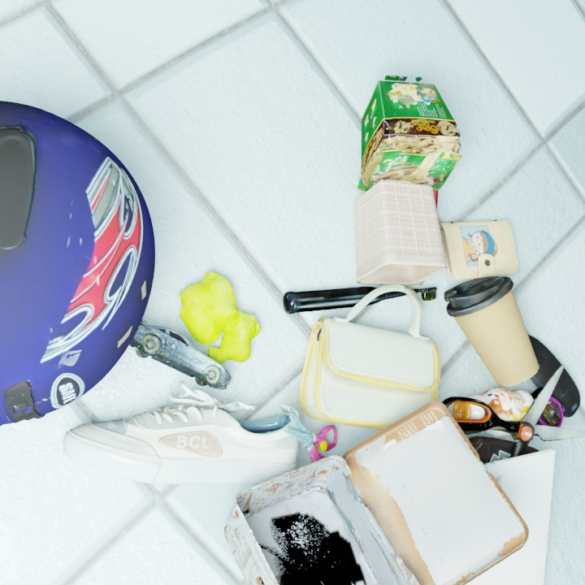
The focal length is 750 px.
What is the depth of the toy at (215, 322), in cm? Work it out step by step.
Edges: (192, 283), (247, 359)
Real size across the line of sight ≈ 10.3 cm
Size in the image = √((247 − 192)² + (359 − 283)²) = 94 px
Depth = focal length × real size / size in the image = 750 × 10.3 / 94 = 82.2 cm
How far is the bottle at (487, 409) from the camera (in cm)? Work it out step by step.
Edges: (442, 402), (528, 410)
Real size across the line of sight ≈ 11.0 cm
Size in the image = √((528 − 442)² + (410 − 402)²) = 86 px
Depth = focal length × real size / size in the image = 750 × 11.0 / 86 = 95.9 cm
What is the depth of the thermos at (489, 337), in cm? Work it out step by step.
Edges: (475, 278), (510, 387)
Real size across the line of sight ≈ 14.9 cm
Size in the image = √((510 − 475)² + (387 − 278)²) = 114 px
Depth = focal length × real size / size in the image = 750 × 14.9 / 114 = 98.0 cm
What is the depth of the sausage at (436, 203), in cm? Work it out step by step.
Edges: (435, 189), (422, 282)
Real size across the line of sight ≈ 12.4 cm
Size in the image = √((435 − 422)² + (282 − 189)²) = 94 px
Depth = focal length × real size / size in the image = 750 × 12.4 / 94 = 98.9 cm
